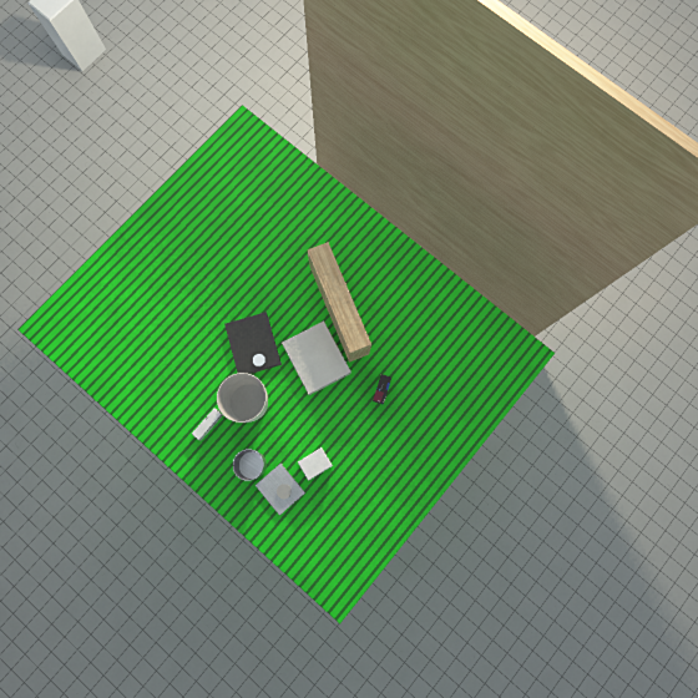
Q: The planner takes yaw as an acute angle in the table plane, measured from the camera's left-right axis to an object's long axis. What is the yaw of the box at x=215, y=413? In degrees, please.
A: 50
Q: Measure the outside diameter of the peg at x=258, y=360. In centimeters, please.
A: 2.4
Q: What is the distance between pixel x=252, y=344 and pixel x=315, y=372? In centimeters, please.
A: 13.8
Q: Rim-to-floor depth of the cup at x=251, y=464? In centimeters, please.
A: 5.3
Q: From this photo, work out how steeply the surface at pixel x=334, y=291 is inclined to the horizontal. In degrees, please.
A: 0
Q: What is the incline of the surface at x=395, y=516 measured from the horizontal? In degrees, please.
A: 0
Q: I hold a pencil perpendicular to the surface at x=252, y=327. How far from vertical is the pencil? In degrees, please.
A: 0
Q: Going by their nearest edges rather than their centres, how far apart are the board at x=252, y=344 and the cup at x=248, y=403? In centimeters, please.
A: 1.6
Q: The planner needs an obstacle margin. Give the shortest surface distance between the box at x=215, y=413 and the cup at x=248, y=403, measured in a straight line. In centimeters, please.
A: 1.6
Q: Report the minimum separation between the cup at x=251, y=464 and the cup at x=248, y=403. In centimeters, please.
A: 4.9
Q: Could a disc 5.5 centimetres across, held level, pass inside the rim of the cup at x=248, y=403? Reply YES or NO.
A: YES
